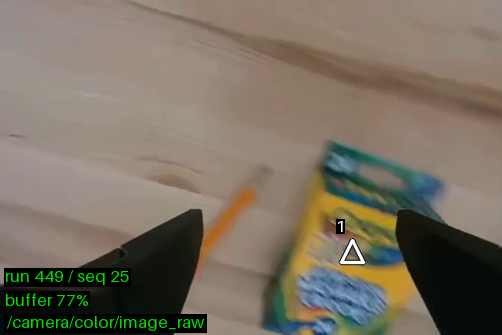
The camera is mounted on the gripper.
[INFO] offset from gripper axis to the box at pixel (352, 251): 30mm right, 37mm down
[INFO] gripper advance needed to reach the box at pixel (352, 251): 34mm
